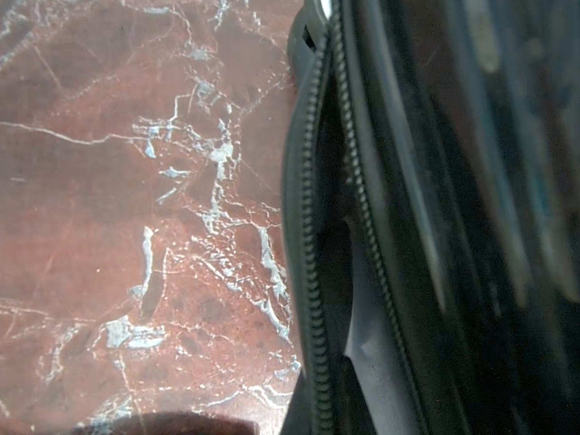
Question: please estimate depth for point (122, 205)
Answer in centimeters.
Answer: In this image, the depth of point (122, 205) is roughly 18.3cm.

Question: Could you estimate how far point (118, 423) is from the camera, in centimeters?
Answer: The estimated depth of point (118, 423) from the camera is 18.4cm.

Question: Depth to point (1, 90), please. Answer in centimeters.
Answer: Point (1, 90) is at a depth of 18.1cm.

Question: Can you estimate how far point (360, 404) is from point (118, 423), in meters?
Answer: The distance separating point (118, 423) and point (360, 404) is roughly 0.171m.

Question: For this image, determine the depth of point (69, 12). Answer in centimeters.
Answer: The z-distance from the camera to point (69, 12) is 18.1cm.

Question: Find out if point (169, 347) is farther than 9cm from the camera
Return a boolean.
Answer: true

